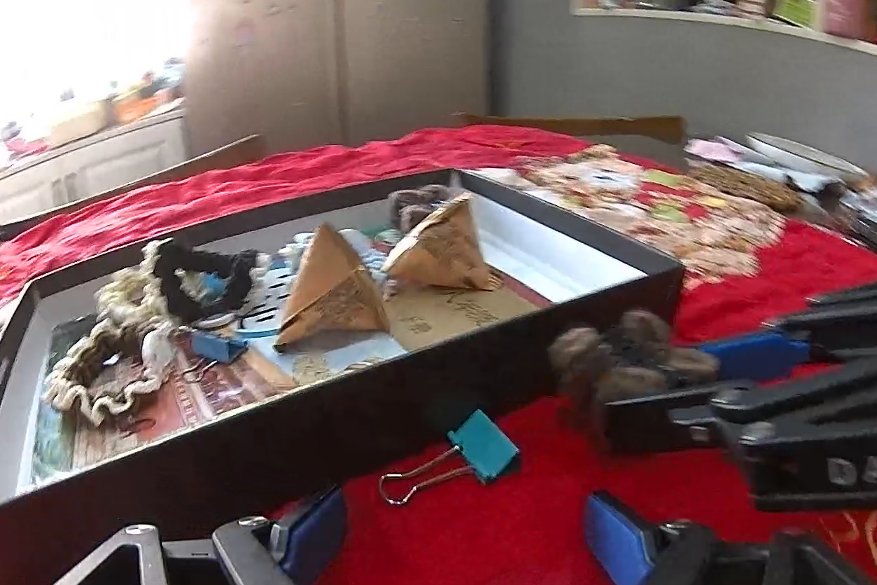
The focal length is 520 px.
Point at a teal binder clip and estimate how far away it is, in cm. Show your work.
Position in the image: (478, 441)
Edge pixels: (399, 505), (503, 433)
Apparent size = sqrt((503 - 399)**2 + (505 - 433)**2) = 126 px
Real size ~ 4.4 cm
Distance = focal length * real size / apparent size = 520 * 4.4 / 126 = 18.2 cm
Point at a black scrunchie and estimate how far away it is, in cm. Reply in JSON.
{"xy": [175, 254], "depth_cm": 23.9}
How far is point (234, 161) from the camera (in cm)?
66.8
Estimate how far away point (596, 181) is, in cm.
46.9
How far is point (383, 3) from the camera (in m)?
1.178
